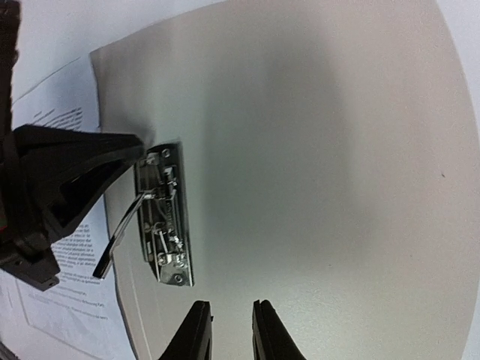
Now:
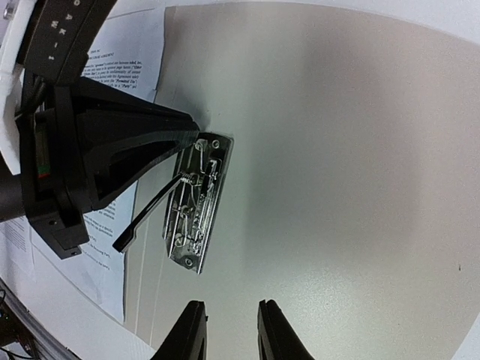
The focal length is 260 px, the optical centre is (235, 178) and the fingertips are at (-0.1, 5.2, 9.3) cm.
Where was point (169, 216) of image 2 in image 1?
[144, 239]
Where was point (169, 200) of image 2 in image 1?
[139, 223]
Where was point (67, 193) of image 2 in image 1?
[25, 239]
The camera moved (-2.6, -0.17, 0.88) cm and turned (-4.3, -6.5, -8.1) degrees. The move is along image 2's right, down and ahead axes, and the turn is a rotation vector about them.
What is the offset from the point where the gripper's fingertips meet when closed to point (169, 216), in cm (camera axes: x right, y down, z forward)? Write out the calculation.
In image 1: (144, 239)
Lens distortion: too large to triangulate
Depth by eye ≈ 18.9 cm
Right of the camera ≈ -5.0 cm
Down from the camera ≈ 2.8 cm
From the fingertips = (right, down, depth) − fingertips = (-5.0, 2.8, 18.9) − (-0.1, 5.2, 9.3) = (-4.9, -2.4, 9.6) cm
If I closed now, would that point be between the fingertips? no
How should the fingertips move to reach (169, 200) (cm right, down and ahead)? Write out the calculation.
In image 1: (139, 223)
Lens distortion: too large to triangulate
Depth by eye ≈ 18.8 cm
Right of the camera = (x − centre x) × depth ÷ focal length = (169 − 235) × 18.8 ÷ 260 = -4.8 cm
Down from the camera = (y − centre y) × depth ÷ focal length = (200 − 178) × 18.8 ÷ 260 = 1.6 cm
From the fingertips = (right, down, depth) − fingertips = (-4.8, 1.6, 18.8) − (-0.1, 5.2, 9.3) = (-4.7, -3.6, 9.5) cm
If I closed now, would that point be between the fingertips? no
